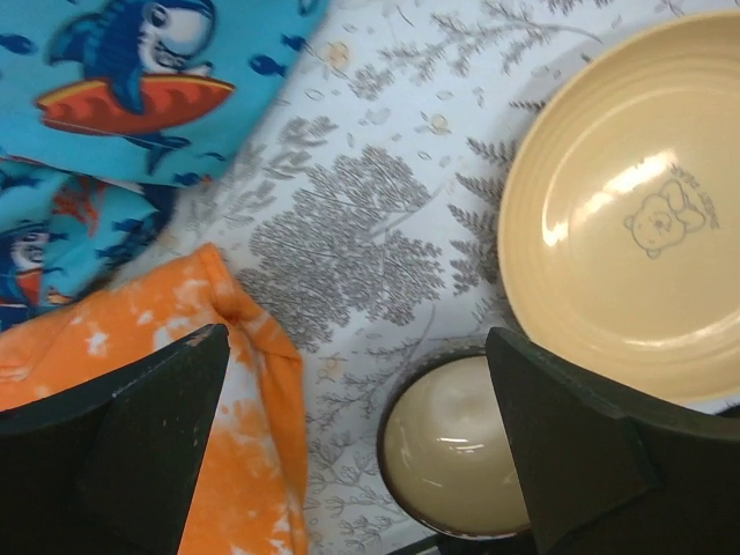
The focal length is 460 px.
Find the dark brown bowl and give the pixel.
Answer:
(450, 463)

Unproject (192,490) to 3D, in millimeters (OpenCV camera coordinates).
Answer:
(-46, 57, 122)

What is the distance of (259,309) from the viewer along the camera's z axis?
0.25 m

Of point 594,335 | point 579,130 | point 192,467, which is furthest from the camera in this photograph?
point 594,335

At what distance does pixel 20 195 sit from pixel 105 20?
0.288ft

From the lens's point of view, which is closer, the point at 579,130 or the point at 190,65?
the point at 190,65

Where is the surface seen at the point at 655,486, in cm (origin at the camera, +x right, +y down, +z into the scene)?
(4.4, 3.0, 6.7)

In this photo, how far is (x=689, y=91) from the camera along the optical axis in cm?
23.1

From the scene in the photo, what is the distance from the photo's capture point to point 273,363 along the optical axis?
26.3 cm

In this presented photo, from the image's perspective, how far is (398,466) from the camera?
247mm

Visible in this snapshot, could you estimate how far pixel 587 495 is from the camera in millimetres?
86

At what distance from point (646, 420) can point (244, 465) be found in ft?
0.75

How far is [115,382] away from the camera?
0.310 feet

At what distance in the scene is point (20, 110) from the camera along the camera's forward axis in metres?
0.19

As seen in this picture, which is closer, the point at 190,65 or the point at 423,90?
the point at 190,65

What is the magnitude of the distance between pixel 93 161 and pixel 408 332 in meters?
0.19

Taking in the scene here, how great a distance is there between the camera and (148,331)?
0.25 m

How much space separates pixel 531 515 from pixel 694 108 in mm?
232

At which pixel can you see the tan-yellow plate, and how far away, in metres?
(624, 208), 0.249 metres
